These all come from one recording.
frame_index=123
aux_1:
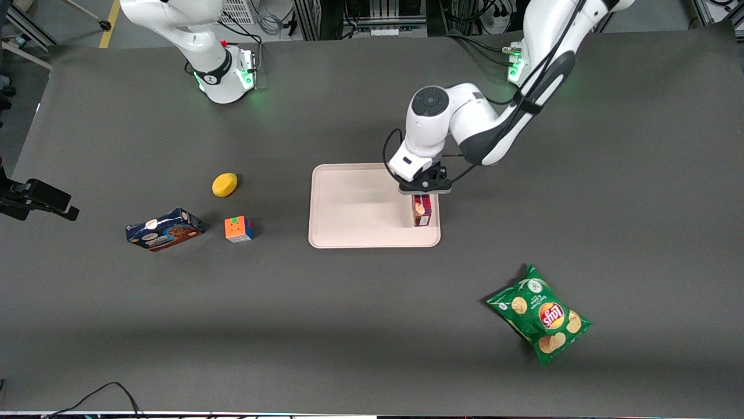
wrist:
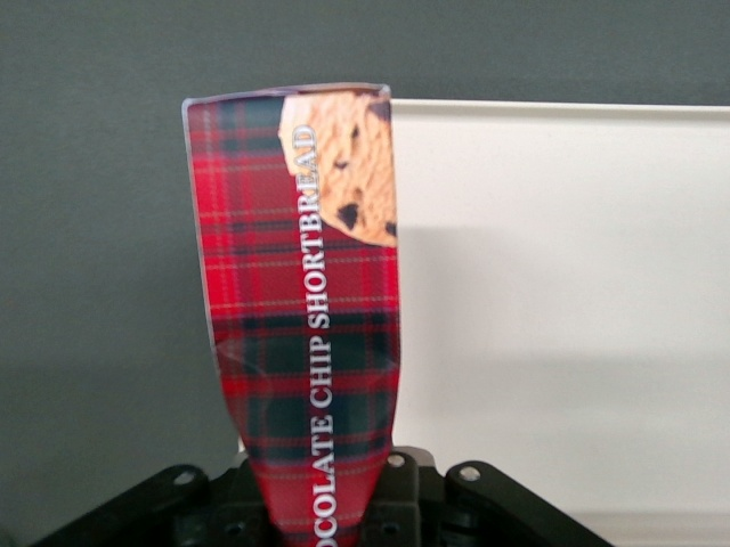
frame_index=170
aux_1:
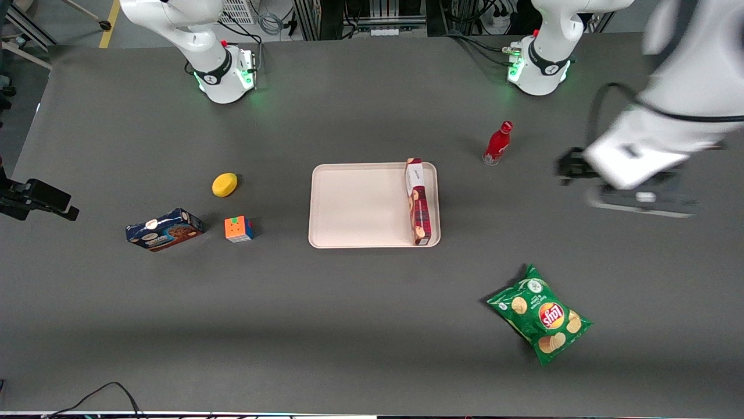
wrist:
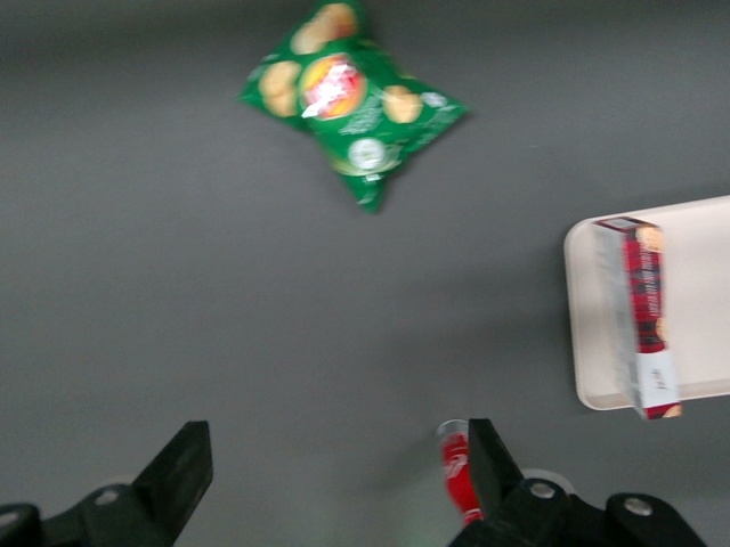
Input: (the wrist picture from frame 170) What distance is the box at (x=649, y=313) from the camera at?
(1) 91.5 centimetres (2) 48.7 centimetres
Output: (2) 48.7 centimetres
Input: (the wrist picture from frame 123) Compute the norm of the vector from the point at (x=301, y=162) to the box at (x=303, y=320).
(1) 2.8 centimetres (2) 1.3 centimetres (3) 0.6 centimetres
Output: (1) 2.8 centimetres
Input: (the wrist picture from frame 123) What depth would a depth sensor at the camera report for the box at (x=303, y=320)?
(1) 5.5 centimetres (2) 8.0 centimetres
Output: (2) 8.0 centimetres
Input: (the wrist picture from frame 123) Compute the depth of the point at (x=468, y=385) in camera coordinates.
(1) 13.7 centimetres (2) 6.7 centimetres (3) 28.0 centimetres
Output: (3) 28.0 centimetres
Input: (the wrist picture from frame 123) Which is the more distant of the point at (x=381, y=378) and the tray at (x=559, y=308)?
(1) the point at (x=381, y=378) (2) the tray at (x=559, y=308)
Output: (2) the tray at (x=559, y=308)
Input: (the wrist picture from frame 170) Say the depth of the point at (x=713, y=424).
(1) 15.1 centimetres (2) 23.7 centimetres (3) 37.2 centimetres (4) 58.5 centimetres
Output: (4) 58.5 centimetres
